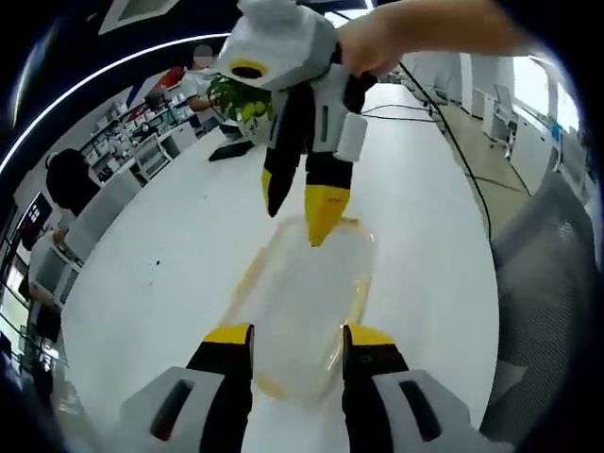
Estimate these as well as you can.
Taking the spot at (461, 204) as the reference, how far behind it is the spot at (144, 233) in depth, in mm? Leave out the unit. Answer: 163
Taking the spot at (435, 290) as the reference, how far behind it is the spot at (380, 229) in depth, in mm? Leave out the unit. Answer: 80
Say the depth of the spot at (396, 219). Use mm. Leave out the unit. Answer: 284
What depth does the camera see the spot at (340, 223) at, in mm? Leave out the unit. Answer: 303
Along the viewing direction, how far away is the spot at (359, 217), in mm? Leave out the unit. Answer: 303
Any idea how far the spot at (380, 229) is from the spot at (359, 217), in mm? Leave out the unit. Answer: 41
